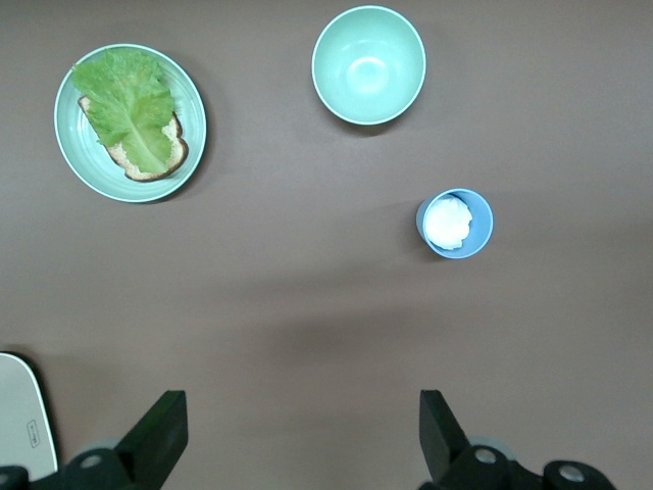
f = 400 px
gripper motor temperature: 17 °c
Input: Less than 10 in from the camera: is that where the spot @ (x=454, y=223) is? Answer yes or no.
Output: No.
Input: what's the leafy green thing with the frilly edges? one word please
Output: lettuce
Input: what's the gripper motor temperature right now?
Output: it's 17 °c
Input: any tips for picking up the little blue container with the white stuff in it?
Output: grip it gently by the sides and keep it upright so the white stuff doesn't fall out.
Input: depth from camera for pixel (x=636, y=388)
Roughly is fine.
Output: 22 in.
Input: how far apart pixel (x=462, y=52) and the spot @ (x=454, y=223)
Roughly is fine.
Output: 9 in.
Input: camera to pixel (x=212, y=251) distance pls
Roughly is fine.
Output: 22 in.
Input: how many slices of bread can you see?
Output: there's just one slice of bread.
